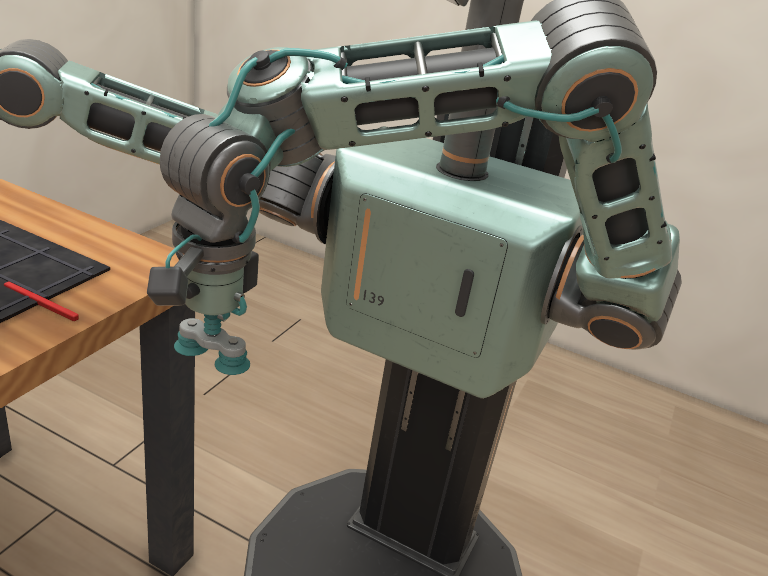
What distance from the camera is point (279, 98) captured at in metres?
0.55

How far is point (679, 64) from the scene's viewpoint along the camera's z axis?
2.10 meters

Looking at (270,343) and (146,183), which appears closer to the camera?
(270,343)

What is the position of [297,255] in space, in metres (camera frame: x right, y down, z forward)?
(-0.368, -0.138, 2.987)

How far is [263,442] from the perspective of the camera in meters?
1.99

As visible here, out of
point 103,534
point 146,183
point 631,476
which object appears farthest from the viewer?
point 146,183

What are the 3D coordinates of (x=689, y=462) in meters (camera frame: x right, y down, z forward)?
(0.946, 0.540, 2.174)

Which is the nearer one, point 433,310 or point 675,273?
point 675,273

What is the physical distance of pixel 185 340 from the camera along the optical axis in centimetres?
65.7

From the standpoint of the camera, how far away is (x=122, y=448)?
6.223 ft

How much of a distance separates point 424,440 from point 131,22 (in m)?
2.02

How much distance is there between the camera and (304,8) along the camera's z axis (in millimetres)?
2577

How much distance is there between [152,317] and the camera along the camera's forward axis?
3.846 feet

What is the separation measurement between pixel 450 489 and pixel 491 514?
64.9 centimetres

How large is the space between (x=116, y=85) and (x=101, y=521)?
115.5 centimetres

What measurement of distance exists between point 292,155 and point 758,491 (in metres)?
2.06

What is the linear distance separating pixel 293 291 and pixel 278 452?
885 millimetres

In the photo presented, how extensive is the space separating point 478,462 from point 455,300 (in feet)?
1.54

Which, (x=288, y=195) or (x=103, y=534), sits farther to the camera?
(x=103, y=534)

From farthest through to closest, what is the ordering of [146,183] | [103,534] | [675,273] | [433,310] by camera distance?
[146,183] > [103,534] > [433,310] > [675,273]

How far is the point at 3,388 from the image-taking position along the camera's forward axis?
36.86 inches

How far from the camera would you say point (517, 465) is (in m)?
2.06

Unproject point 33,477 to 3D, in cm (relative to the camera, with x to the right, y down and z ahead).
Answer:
(-88.4, 47.8, 177.0)
